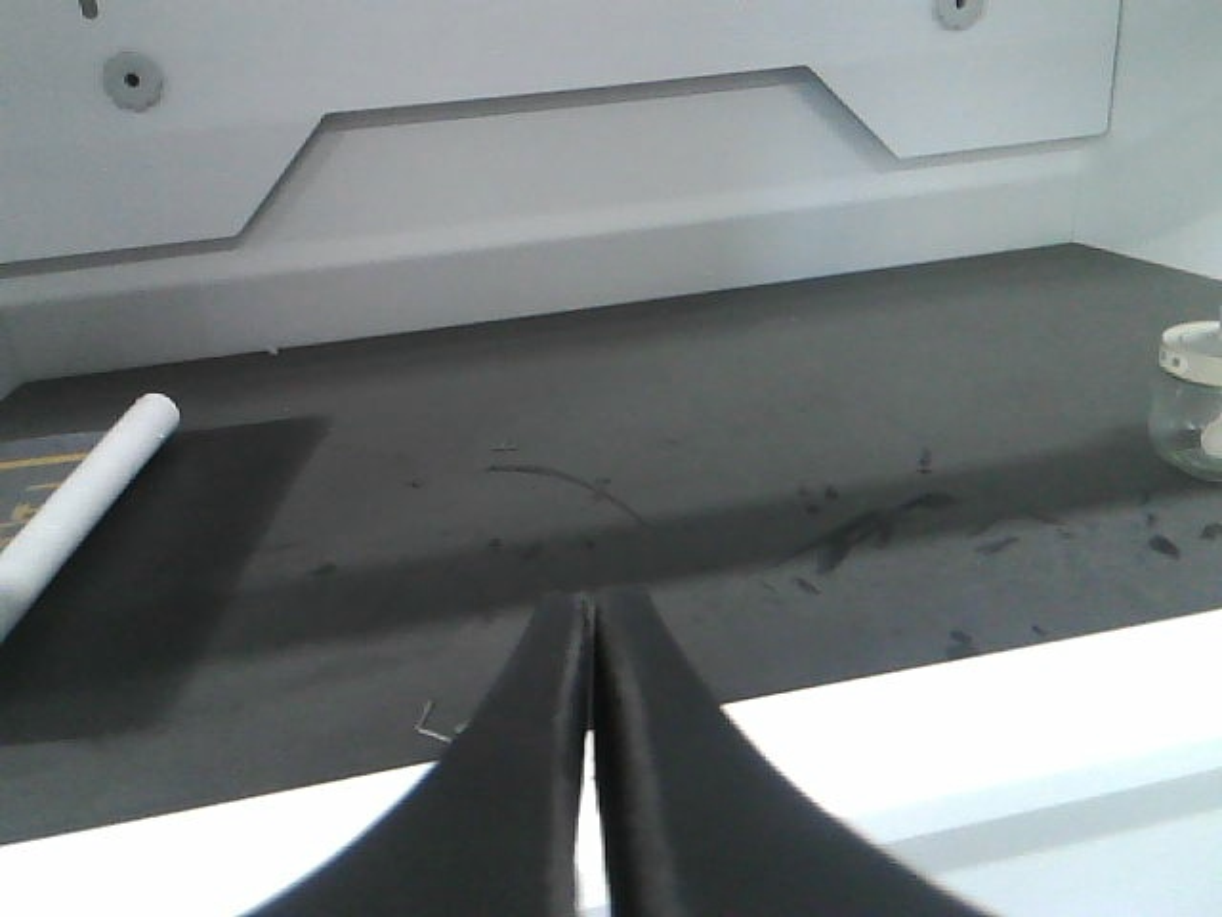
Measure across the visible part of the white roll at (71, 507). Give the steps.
Real span ≈ 3.1 cm
Edge pixels: (54, 493), (92, 524)
Span in pixels = √((92 − 54)² + (524 − 493)²) = 49 px
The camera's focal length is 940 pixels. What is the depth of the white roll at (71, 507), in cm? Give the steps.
Distance = focal length × real span / span in pixels = 940 × 3.1 / 49 = 59.5 cm
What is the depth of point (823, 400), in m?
0.739
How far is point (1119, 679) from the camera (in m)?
0.387
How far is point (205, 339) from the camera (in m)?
1.001
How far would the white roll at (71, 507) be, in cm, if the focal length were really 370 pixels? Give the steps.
Distance = focal length × real span / span in pixels = 370 × 3.1 / 49 = 23.4 cm
